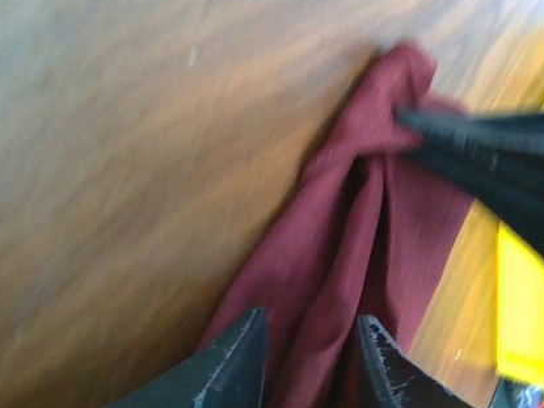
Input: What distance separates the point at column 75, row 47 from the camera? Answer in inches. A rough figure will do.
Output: Approximately 4 inches
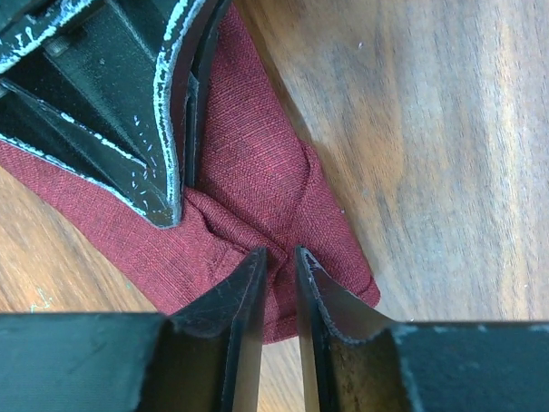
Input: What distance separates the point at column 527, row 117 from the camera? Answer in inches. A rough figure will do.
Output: Approximately 5 inches
